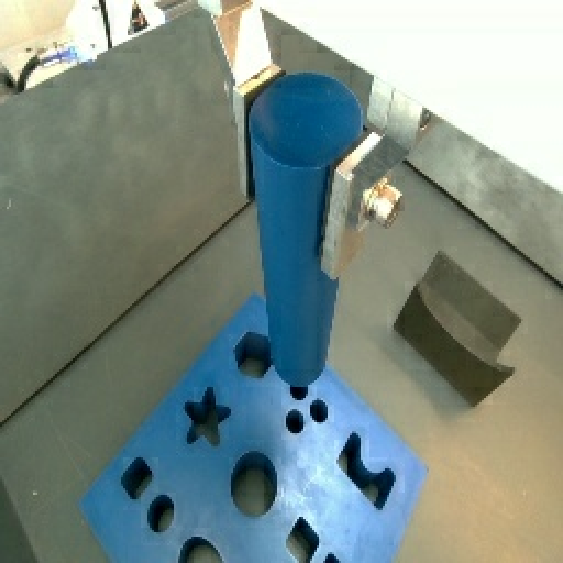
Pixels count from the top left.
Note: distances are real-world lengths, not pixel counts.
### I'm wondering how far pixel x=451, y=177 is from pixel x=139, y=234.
Around 0.483 metres.

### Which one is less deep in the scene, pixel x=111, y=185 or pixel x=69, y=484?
Pixel x=69, y=484.

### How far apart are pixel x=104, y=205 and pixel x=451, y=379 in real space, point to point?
Around 0.444 metres.

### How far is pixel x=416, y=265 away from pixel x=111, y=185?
Around 0.418 metres.

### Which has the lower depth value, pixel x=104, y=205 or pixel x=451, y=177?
Pixel x=104, y=205.

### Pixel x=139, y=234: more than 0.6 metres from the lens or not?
No.

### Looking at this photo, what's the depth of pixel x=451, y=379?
Around 0.417 metres.

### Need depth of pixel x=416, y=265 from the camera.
Around 0.502 metres.

